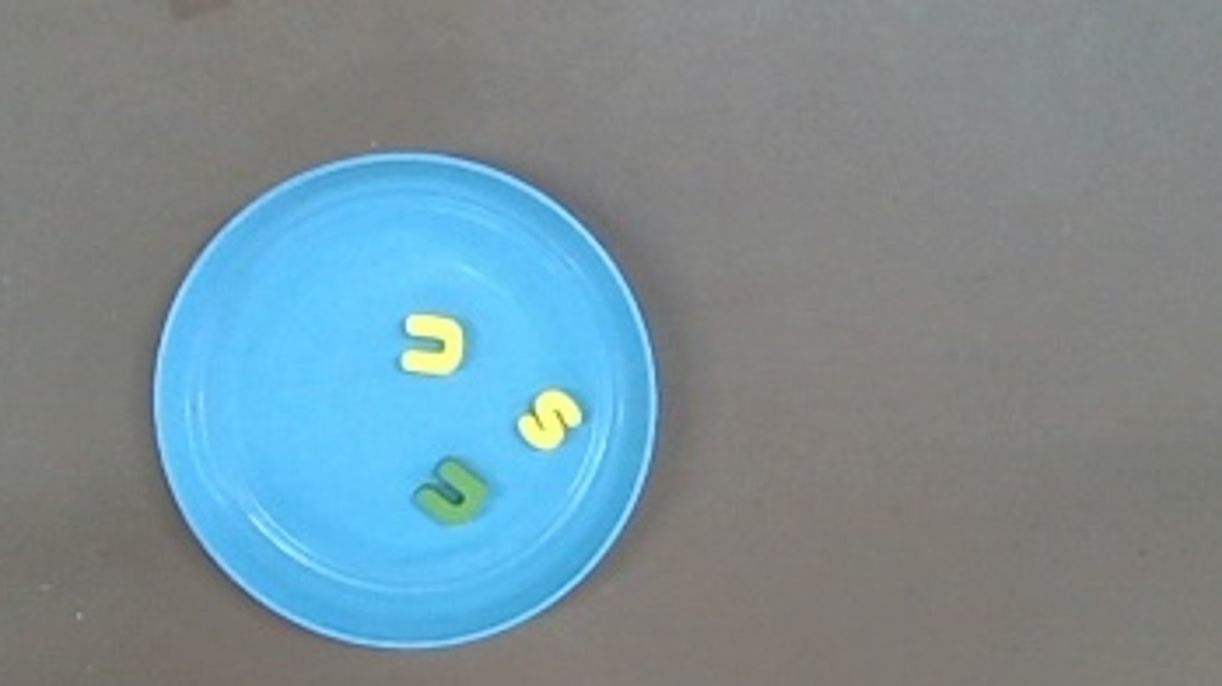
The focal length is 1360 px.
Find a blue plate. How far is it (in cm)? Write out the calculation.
Position in the image: (299, 439)
Endpoints: (155, 400), (656, 400)
Size in the image = 656 - 155 = 501 px
True size ≈ 19.8 cm
Distance = focal length * true size / size in the image = 1360 * 19.8 / 501 = 53.7 cm
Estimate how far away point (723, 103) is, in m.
0.541
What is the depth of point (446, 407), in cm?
55.5
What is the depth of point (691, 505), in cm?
57.2
